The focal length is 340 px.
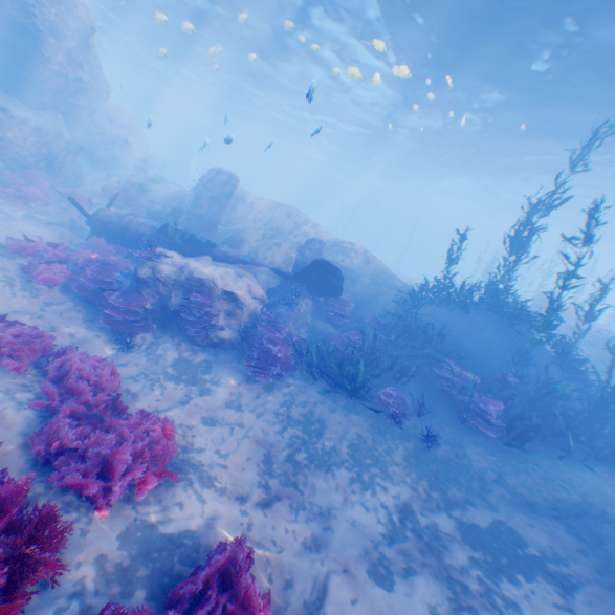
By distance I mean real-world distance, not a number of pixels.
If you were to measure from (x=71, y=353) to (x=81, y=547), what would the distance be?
169 inches

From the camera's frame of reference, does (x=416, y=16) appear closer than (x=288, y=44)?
Yes

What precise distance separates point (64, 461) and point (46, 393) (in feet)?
6.42

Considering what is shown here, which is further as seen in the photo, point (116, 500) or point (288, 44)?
point (288, 44)

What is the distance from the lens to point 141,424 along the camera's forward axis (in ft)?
19.2

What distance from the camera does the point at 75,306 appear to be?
9.41 meters

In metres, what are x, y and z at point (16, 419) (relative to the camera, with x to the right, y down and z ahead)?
(-4.50, 1.73, 5.08)

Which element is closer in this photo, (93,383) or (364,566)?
(364,566)

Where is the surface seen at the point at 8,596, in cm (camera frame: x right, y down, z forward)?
(-242, 234, 270)

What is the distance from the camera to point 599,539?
237 inches

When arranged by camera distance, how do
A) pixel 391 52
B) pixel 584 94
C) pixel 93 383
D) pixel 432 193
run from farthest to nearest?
pixel 432 193
pixel 391 52
pixel 584 94
pixel 93 383

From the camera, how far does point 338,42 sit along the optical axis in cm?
1887

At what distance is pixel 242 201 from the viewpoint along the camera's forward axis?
63.8 feet

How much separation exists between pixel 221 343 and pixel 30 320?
4.81 metres

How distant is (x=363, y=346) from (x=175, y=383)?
5.90m

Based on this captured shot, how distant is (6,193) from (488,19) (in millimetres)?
21278

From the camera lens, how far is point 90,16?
16.6 m

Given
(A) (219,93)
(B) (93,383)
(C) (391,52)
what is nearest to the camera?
(B) (93,383)

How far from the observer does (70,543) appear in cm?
380

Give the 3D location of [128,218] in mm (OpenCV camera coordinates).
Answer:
(-7218, -3582, 13197)

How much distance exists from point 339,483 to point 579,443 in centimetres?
647

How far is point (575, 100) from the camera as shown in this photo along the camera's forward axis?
55.1ft

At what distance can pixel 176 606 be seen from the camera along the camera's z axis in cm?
348
